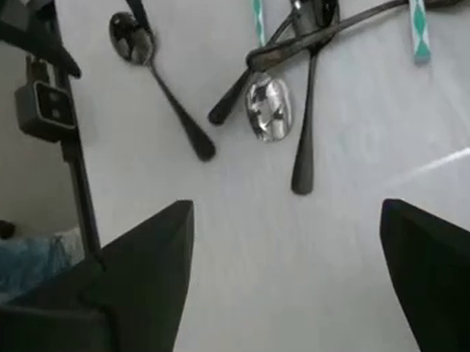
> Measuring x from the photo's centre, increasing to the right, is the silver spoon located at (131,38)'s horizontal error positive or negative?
negative
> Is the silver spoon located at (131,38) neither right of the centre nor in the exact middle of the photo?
yes
